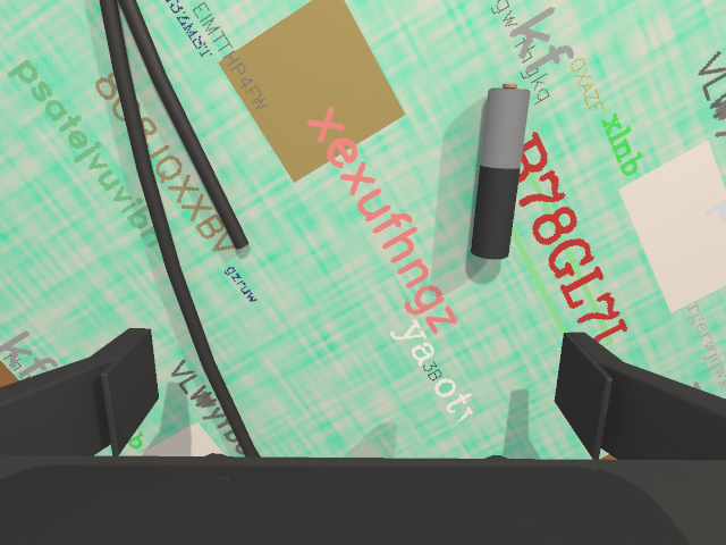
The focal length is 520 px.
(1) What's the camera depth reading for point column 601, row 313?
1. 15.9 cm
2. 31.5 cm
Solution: 1
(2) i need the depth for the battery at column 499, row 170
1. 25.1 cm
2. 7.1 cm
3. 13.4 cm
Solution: 3
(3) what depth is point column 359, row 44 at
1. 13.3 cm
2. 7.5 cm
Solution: 1
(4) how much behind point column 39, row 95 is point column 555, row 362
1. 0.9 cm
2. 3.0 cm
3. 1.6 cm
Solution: 2
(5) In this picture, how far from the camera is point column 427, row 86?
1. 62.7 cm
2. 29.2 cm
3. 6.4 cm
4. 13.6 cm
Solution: 4
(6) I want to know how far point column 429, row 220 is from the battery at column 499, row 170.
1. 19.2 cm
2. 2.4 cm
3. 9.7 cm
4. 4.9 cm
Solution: 2
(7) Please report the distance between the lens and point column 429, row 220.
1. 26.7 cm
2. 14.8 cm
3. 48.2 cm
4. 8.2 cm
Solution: 2
